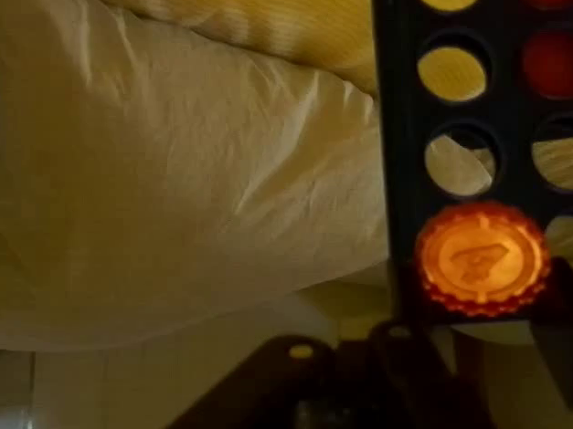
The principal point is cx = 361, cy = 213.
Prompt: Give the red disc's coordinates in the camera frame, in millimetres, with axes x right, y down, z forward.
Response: (27, 10, 153)

